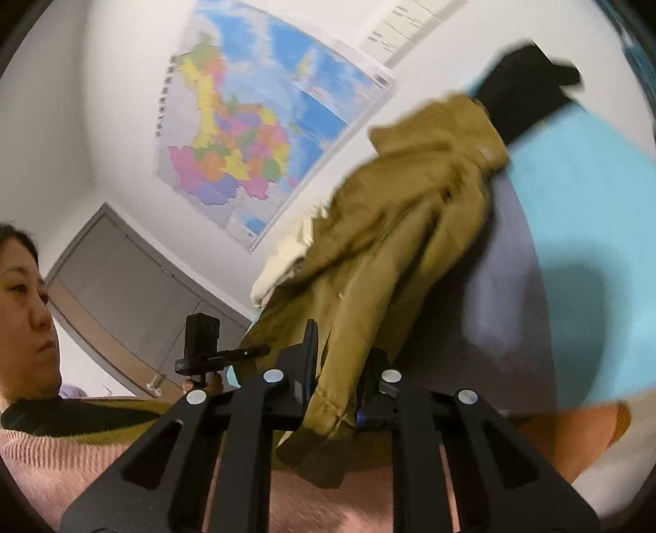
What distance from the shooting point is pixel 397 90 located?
17.59 inches

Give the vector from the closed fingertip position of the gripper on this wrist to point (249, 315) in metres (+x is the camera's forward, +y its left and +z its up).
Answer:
(1.633, 0.584, -0.323)

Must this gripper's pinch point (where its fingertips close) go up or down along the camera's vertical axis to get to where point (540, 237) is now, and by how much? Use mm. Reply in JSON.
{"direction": "up", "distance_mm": 59}

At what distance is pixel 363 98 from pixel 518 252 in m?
0.503

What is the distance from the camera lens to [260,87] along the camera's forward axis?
531 mm

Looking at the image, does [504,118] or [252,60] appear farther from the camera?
[252,60]

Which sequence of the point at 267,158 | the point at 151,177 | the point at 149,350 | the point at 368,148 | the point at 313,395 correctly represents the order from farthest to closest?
the point at 149,350 > the point at 151,177 > the point at 267,158 > the point at 368,148 > the point at 313,395

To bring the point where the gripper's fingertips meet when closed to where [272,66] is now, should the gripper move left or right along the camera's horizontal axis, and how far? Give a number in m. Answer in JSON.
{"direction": "left", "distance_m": 0.143}

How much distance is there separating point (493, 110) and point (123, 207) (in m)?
2.094

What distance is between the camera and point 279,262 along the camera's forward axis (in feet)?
2.278

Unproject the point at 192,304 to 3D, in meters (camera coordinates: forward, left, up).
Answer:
(1.596, 0.977, -0.271)

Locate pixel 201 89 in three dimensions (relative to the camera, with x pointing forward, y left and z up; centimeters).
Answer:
(56.2, 39.6, 54.5)

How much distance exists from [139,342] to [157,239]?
0.752 meters

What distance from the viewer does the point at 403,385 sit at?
0.233 feet

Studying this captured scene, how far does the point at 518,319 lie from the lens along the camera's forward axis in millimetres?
143

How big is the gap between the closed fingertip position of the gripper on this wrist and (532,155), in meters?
0.251

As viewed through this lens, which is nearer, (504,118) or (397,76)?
(504,118)

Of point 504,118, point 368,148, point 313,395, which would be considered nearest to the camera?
point 313,395

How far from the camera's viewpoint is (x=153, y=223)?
4.454 ft

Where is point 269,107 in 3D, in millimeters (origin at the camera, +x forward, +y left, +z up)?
(575, 163, 430)

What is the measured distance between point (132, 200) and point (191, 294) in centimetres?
79.3

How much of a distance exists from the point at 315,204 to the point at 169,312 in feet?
4.518

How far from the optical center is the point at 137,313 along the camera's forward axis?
1.361 meters

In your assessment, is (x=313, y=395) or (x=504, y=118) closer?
(x=313, y=395)

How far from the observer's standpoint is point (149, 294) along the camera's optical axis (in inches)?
57.00

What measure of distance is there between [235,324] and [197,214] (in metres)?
0.917

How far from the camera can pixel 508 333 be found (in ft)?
0.478
